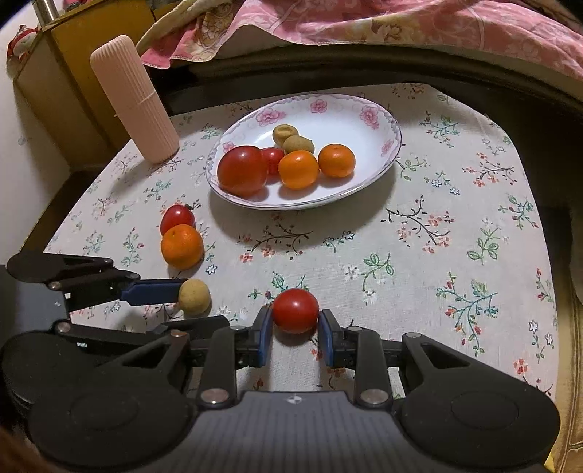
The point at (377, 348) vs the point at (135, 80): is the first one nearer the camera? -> Yes
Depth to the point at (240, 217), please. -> Approx. 23.3cm
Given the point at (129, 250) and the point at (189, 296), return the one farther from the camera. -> The point at (129, 250)
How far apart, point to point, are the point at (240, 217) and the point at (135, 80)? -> Approx. 21.5cm
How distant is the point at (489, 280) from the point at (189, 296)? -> Approx. 20.7cm
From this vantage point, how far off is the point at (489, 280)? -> Approx. 15.0cm
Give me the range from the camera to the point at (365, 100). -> Approx. 24.2cm
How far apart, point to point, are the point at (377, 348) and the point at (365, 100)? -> Approx. 25.1cm
